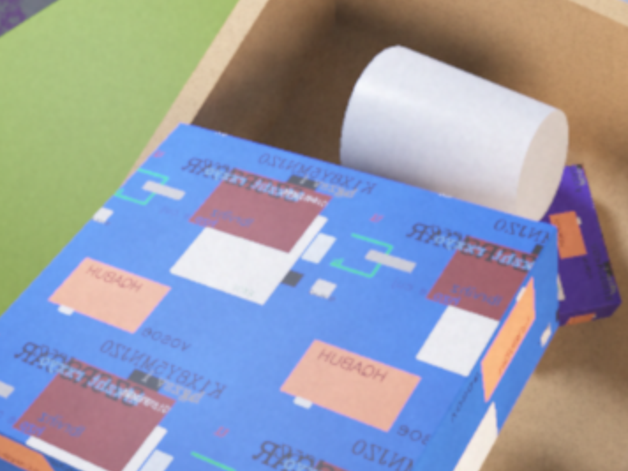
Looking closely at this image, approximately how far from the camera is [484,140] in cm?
53.5

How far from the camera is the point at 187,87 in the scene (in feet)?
1.752

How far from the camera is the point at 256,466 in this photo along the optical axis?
36.3 cm

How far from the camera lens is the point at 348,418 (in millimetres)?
369

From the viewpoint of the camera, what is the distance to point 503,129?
533 millimetres

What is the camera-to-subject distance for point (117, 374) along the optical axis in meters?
0.405

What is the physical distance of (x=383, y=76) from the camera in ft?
1.854
